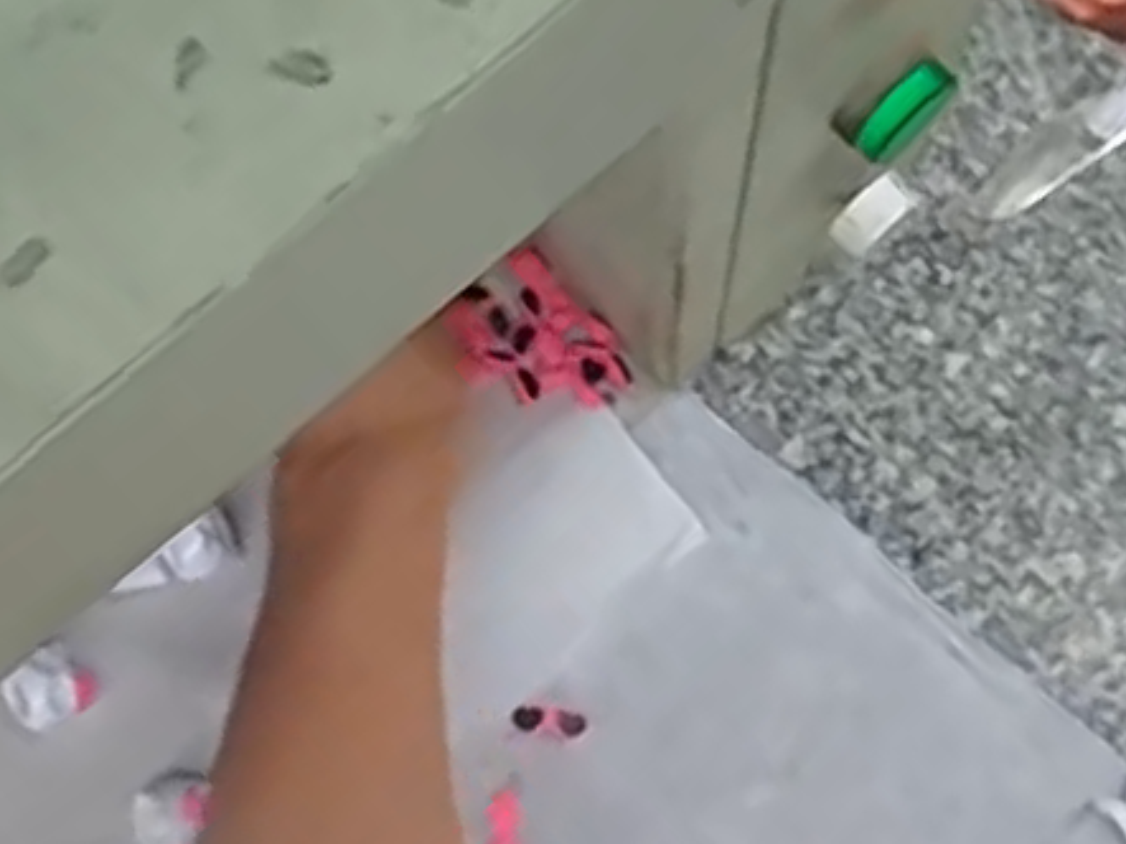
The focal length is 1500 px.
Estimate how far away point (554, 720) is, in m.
0.466
